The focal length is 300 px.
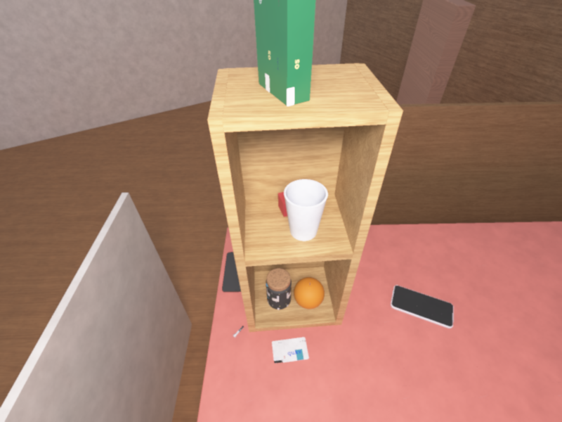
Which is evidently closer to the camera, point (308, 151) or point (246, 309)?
point (308, 151)

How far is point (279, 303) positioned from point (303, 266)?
0.515 feet

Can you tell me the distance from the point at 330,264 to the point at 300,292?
11.0 centimetres

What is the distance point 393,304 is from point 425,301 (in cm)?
9.2

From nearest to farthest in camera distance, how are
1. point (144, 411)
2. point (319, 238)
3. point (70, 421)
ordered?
point (319, 238) → point (70, 421) → point (144, 411)

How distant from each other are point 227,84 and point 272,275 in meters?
0.475

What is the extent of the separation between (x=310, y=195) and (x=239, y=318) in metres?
0.423

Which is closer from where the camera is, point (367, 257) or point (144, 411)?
point (367, 257)

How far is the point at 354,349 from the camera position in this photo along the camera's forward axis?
0.746 meters

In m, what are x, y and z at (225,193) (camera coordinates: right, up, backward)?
(-0.084, 0.027, -0.448)

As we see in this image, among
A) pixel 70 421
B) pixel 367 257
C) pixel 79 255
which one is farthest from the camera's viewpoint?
pixel 79 255

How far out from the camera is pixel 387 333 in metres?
0.775

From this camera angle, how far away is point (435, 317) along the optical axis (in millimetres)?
795

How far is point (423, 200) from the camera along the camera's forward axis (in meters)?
1.336

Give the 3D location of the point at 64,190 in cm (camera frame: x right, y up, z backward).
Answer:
(-174.9, 16.7, -240.4)

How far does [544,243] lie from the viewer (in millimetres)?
982

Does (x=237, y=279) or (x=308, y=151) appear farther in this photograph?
(x=237, y=279)

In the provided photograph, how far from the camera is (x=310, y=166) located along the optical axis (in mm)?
642

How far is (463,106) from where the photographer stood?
1030 mm

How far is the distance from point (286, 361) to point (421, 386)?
31.5 centimetres

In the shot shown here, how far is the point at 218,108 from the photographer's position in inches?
15.22

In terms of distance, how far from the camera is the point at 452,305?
2.689ft

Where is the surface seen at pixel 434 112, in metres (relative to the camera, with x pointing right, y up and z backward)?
(0.538, 0.346, -1.043)
